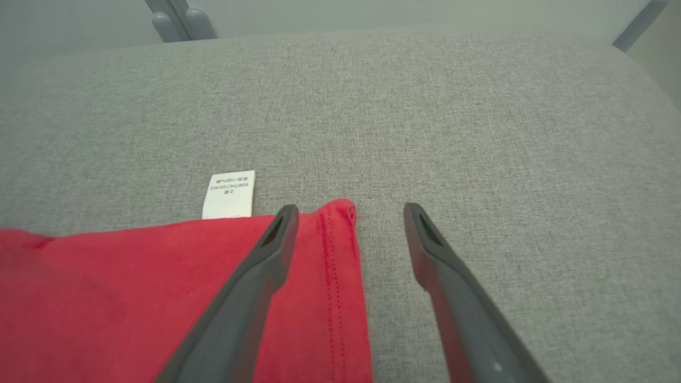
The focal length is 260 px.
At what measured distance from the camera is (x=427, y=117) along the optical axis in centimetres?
18.0

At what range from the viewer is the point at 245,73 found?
8.06 inches

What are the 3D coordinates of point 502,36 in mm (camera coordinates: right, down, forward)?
(147, -140, 230)

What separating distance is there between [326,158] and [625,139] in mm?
211

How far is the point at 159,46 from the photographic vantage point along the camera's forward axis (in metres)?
0.23

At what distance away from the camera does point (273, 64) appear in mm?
209

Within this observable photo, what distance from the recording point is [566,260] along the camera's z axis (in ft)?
0.45

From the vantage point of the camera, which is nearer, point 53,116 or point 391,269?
point 391,269

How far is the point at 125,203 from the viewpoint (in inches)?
5.98

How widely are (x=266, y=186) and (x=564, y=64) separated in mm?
260

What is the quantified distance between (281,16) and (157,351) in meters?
0.57

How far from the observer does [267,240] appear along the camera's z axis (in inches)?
3.53

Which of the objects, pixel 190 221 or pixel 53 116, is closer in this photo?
pixel 190 221

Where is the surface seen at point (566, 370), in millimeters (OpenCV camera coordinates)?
(105, 83, 115)

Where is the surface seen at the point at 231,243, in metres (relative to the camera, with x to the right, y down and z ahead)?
(-0.055, 0.027, 0.134)

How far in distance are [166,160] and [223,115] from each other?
48mm

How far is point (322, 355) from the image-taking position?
115 millimetres

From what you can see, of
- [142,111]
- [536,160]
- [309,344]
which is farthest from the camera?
[142,111]

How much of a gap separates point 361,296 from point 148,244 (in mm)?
113

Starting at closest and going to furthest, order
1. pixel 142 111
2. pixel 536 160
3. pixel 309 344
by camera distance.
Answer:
pixel 309 344 → pixel 536 160 → pixel 142 111

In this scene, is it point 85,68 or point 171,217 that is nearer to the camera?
point 171,217

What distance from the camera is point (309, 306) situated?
0.12 meters

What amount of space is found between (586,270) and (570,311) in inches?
1.00
